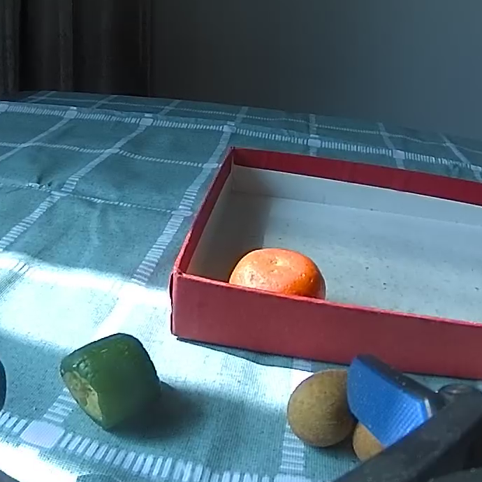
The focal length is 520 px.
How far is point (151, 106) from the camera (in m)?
0.654
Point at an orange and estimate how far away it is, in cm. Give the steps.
Position in the image: (281, 271)
Endpoints: (238, 262), (323, 279)
Size in pixels = sqrt((323 - 238)^2 + (279 - 262)^2) = 87 px
Physical size: about 4.0 cm
Depth = focal length * physical size / size in pixels = 520 * 4.0 / 87 = 23.9 cm
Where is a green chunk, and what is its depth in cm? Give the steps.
Position in the image: (111, 378)
Endpoints: (91, 342), (133, 415)
Size in pixels = sqrt((133 - 91)^2 + (415 - 342)^2) = 84 px
Physical size: about 3.0 cm
Depth = focal length * physical size / size in pixels = 520 * 3.0 / 84 = 18.6 cm
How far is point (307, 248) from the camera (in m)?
0.315
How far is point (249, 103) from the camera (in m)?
1.306
